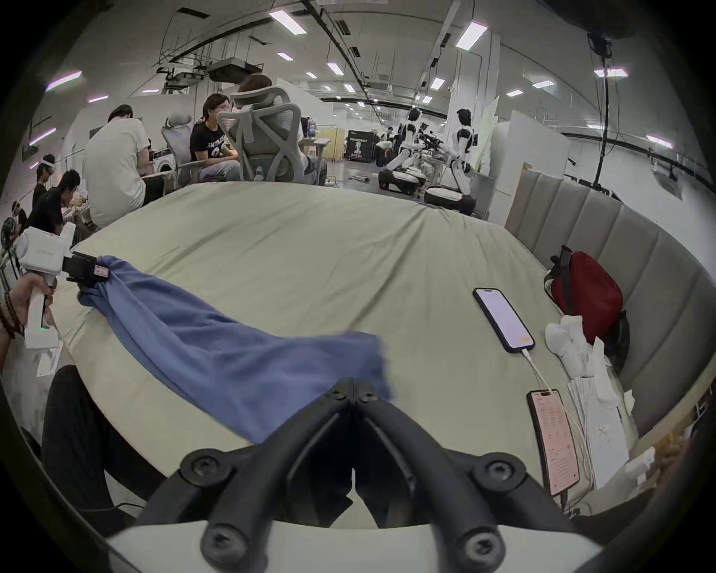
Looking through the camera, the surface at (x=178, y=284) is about 30.4 centimeters away.
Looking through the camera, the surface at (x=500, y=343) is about 30.0 centimeters away.
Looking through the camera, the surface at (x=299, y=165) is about 112.2 centimeters away.
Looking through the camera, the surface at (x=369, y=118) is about 579.9 centimeters away.
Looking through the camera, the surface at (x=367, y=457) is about 7.1 centimeters away.
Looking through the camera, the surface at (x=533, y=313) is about 36.9 centimeters away.
